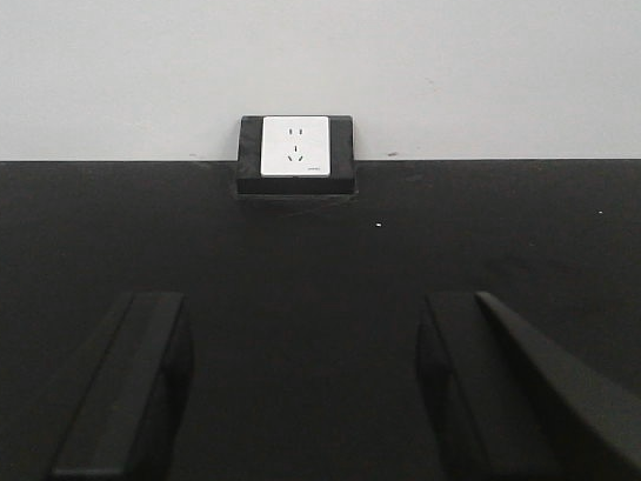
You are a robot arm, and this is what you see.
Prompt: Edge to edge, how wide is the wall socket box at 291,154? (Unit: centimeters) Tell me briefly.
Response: From the image, the width of the wall socket box at 291,154 is estimated at 14.6cm.

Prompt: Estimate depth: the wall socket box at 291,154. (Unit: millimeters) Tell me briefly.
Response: Along the camera's viewing axis, the wall socket box at 291,154 is 726mm out.

